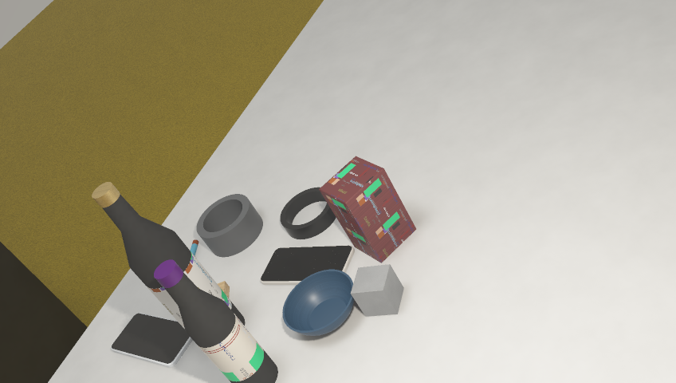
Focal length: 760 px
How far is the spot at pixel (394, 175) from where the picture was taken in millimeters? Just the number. 1224
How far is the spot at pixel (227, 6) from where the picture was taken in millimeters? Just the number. 4148
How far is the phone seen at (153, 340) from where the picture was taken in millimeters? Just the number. 1174
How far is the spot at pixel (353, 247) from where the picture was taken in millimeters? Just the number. 1130
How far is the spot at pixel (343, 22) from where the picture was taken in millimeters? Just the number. 1727
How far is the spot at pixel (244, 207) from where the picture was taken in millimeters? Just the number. 1259
